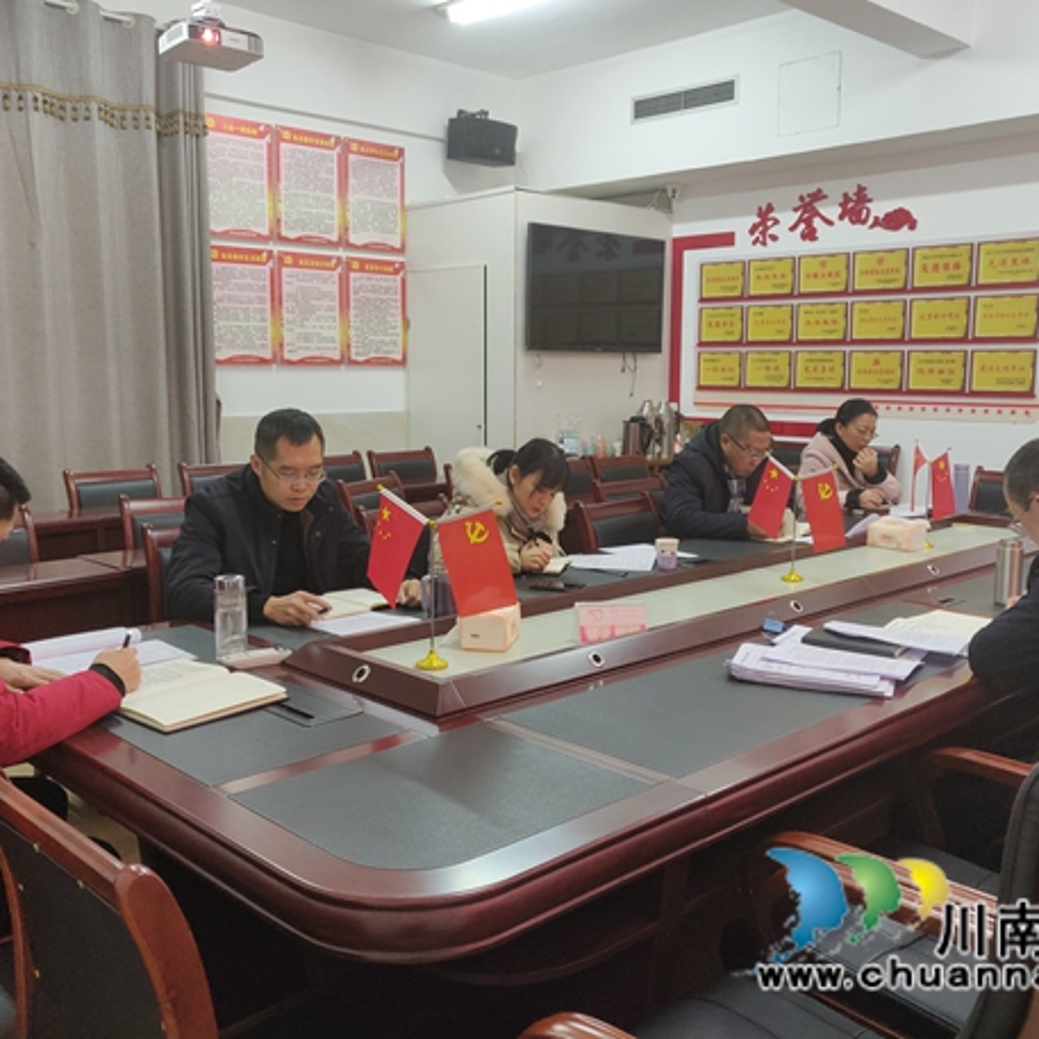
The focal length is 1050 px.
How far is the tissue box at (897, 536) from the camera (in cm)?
356.8
